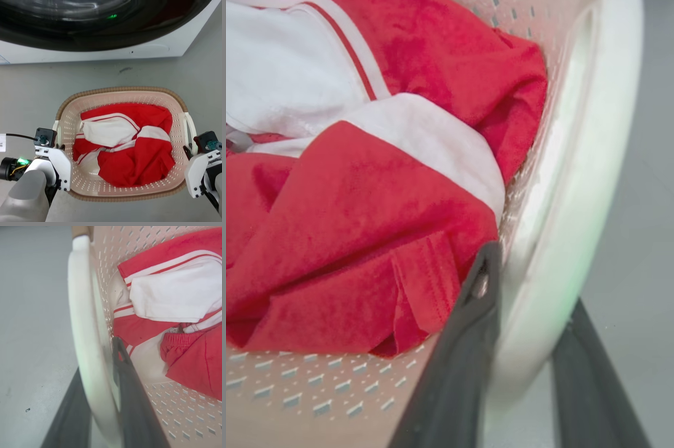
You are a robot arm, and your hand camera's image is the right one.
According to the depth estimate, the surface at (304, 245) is 192 millimetres from the camera.
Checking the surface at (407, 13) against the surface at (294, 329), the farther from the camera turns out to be the surface at (407, 13).
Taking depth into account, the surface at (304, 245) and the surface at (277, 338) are 51 millimetres apart.
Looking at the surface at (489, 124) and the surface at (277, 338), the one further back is the surface at (489, 124).
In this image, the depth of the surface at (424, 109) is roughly 211 millimetres.
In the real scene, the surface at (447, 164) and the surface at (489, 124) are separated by 51 millimetres, point to point.
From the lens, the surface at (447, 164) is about 204 millimetres away.
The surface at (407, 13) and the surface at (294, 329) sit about 193 millimetres from each other.
